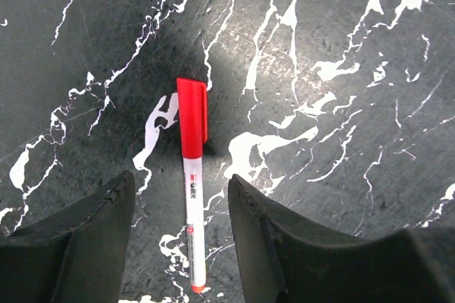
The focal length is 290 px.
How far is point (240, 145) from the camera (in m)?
0.162
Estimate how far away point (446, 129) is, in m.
0.159
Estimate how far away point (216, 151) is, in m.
0.163
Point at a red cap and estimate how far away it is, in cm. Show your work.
Position in the image: (193, 97)
Opposite edges: (191, 79), (196, 158)
Size in the image = √((196 - 191)² + (158 - 79)²) = 79 px
True size ≈ 4.0 cm
Distance from the camera = focal length · true size / size in the image = 290 · 4.0 / 79 = 14.7 cm
